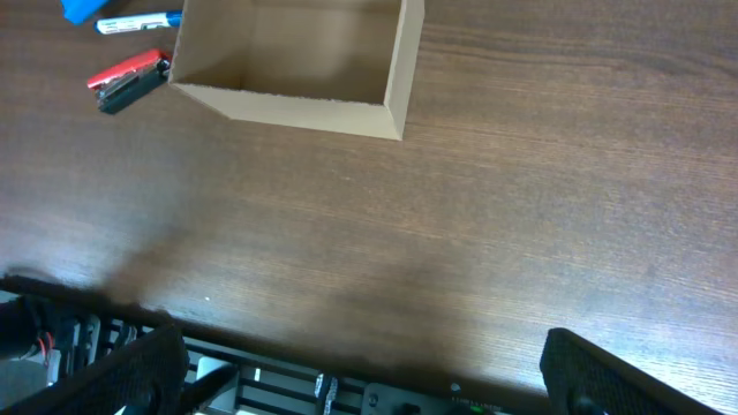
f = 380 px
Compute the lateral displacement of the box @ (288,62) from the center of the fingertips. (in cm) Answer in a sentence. That's 8.6 cm to the left.
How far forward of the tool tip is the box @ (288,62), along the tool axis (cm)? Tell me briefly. Approximately 36.2 cm.
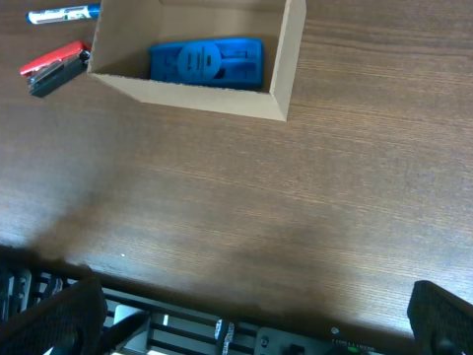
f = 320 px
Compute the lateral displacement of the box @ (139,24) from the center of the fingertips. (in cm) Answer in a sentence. That's 14.2 cm to the left.
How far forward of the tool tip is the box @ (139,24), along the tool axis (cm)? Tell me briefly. Approximately 34.2 cm.
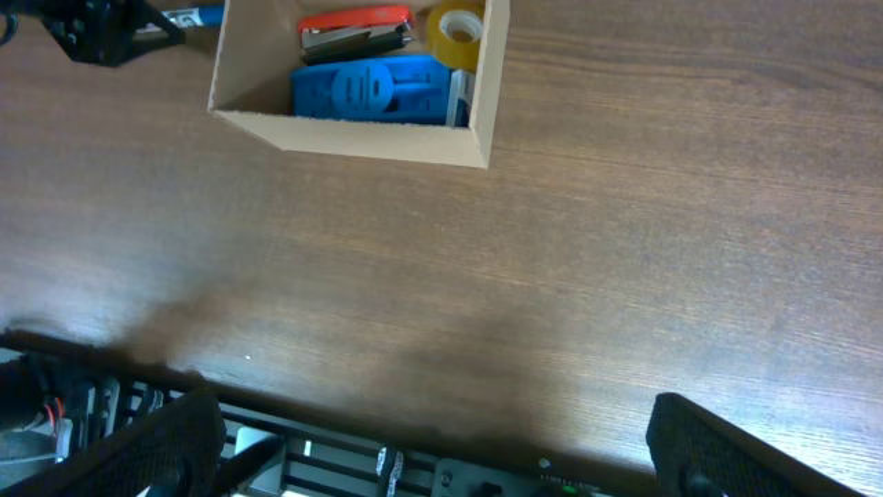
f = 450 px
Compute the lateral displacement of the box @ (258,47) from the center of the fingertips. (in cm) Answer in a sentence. That's 14.7 cm to the left.
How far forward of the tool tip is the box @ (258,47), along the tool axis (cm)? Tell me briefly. Approximately 32.1 cm.
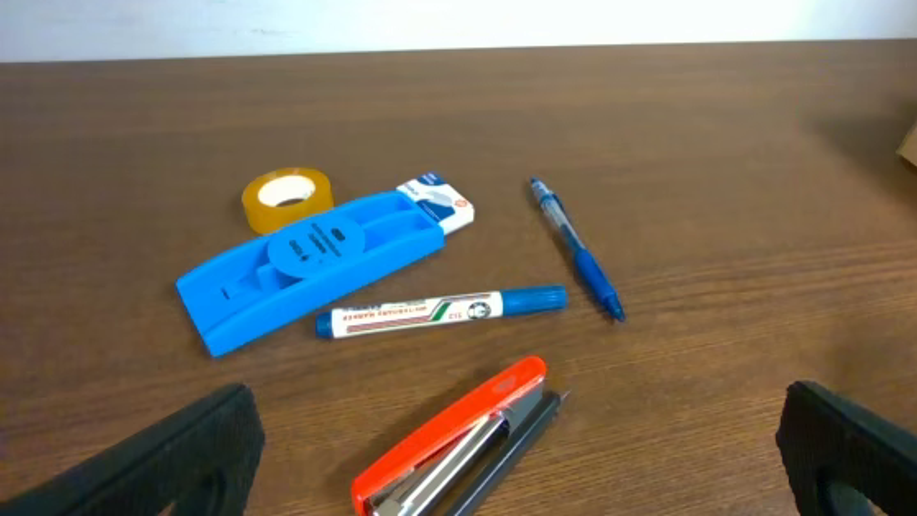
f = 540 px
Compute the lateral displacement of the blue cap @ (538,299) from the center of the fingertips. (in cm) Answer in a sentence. That's 0.7 cm to the right.
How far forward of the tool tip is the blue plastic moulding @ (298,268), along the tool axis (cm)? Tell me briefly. Approximately 18.0 cm.
